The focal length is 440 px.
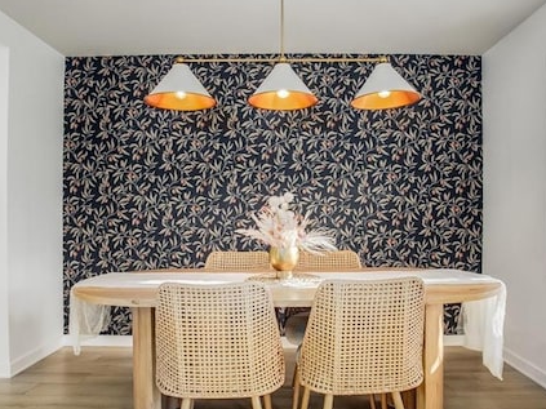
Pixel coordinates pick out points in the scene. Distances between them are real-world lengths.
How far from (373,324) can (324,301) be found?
22 centimetres

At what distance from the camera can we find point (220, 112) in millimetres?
3884

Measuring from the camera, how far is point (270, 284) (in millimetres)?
2163

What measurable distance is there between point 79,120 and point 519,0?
11.7ft

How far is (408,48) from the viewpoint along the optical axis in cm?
372

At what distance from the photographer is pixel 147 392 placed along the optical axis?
2.00 meters

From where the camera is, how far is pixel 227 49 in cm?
380

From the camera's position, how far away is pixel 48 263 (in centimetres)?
370

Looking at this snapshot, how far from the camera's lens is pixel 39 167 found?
11.8ft

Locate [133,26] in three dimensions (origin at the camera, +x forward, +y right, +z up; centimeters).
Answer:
(335, -104, 133)

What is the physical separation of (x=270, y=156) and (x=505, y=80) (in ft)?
6.52

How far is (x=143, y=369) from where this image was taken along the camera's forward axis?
2.01m

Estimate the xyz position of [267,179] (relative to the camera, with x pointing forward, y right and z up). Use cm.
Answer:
(385, -4, 21)

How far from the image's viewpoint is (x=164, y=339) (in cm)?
178

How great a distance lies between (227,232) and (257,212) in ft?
1.04

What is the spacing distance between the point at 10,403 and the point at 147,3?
2675mm

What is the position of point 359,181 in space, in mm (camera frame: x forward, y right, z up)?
(3824, 758, 201)

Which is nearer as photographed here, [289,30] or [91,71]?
[289,30]

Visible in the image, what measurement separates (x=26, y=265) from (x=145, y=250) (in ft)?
2.96
